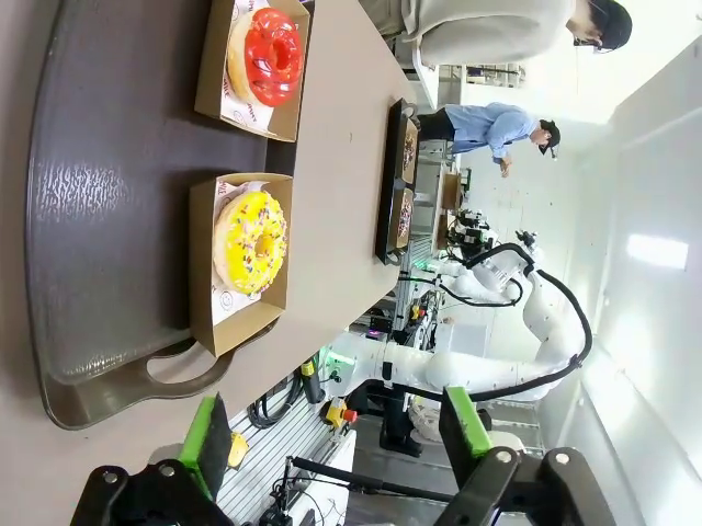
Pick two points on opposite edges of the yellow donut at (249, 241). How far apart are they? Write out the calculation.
Actual span ≈ 9.3 cm
Edges: (249, 192), (249, 295)
Span in the image = 295 - 192 = 103 px
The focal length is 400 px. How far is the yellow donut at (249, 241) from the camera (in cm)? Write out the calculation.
Depth = focal length * actual span / span in the image = 400 * 9.3 / 103 = 36.1 cm
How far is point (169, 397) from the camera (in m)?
0.264
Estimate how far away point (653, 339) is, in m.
2.474
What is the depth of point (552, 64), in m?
3.846
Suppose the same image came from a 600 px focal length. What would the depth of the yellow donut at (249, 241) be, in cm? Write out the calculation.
Depth = focal length * actual span / span in the image = 600 * 9.3 / 103 = 54.2 cm
